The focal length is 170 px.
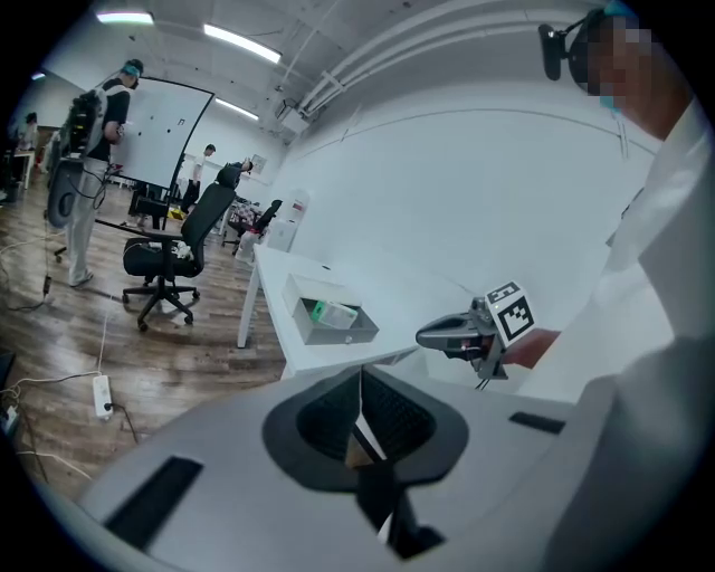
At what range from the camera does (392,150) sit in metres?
1.07

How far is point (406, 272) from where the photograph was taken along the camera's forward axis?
842 millimetres

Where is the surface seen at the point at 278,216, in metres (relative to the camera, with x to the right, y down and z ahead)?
(-0.989, -0.859, 1.914)

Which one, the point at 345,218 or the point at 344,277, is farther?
the point at 345,218

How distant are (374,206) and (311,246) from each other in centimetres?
81.5

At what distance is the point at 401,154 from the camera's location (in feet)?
3.27

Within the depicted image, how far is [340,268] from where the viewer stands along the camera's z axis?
48.43 inches

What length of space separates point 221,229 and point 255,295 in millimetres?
2909

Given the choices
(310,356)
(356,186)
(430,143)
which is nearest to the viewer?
(310,356)

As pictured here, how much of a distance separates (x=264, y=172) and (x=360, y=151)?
4.54 metres

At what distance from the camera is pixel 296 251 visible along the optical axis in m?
1.87

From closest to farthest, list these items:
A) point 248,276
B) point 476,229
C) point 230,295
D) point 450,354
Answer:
point 450,354 < point 476,229 < point 230,295 < point 248,276

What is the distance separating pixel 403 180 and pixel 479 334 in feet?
3.44

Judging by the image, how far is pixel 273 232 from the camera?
6.130 feet

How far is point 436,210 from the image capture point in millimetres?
774

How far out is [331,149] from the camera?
1.86 meters

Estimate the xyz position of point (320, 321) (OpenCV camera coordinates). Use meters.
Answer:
(-0.112, 0.110, 0.489)

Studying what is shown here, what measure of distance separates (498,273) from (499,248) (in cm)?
10.1

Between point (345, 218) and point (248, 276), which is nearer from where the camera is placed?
point (345, 218)

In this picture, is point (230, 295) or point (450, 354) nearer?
point (450, 354)

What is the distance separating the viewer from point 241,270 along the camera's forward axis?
2.08 meters

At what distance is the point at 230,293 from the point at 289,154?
438.4 centimetres

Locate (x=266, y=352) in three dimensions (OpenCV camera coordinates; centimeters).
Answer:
(-69.4, 51.9, 113.9)
